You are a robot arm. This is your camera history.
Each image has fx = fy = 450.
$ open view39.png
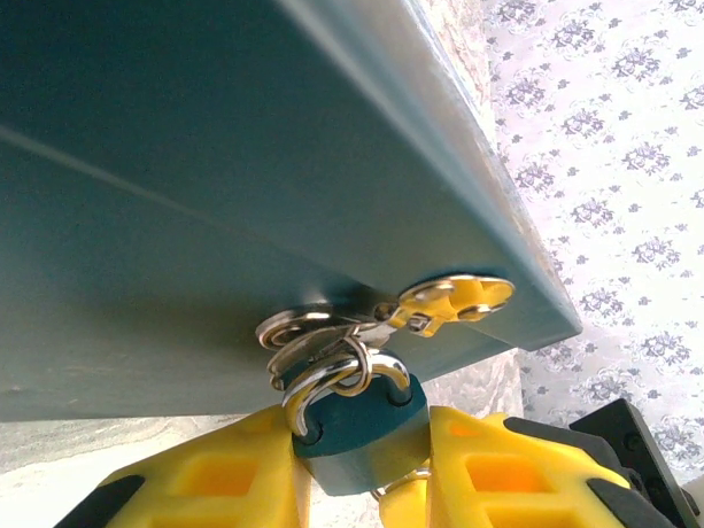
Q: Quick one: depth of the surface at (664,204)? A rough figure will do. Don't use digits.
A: fifty-four centimetres
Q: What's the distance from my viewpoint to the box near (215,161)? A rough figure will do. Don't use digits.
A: four centimetres
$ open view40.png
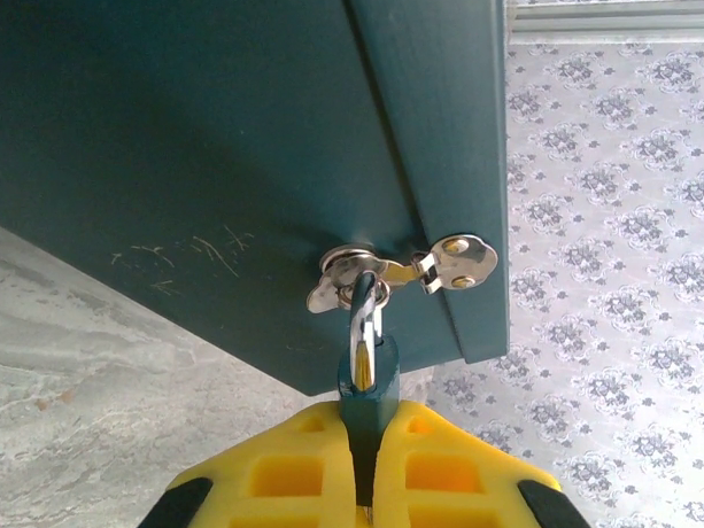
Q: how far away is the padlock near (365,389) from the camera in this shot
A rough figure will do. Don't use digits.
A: eight centimetres
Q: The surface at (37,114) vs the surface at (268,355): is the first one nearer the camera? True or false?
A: true
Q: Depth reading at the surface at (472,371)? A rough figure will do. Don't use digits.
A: sixty-eight centimetres
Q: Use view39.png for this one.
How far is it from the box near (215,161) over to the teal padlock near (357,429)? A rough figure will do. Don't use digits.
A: five centimetres
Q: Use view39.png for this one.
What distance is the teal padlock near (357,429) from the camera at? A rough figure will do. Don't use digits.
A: eight centimetres
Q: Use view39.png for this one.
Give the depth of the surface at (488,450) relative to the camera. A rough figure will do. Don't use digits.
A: seven centimetres
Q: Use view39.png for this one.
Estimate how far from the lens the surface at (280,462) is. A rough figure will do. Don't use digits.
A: seven centimetres
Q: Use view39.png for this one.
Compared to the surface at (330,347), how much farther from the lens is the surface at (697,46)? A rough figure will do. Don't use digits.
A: forty-four centimetres
